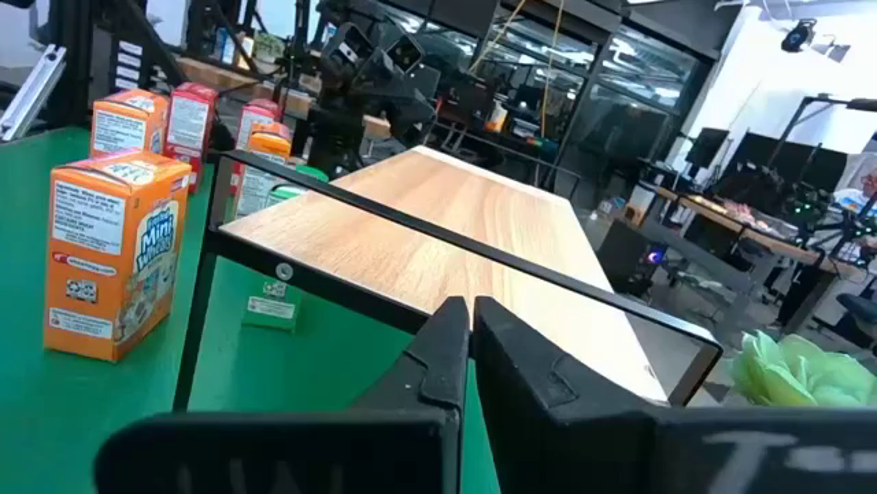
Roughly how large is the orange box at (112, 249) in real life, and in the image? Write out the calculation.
Real size ~ 12.7 cm
Endpoints: (102, 358), (122, 152)
Size in pixels = sqrt((122 - 102)**2 + (358 - 152)**2) = 207 px
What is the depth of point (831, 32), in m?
3.748
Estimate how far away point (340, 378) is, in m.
0.320
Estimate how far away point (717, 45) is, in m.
4.081
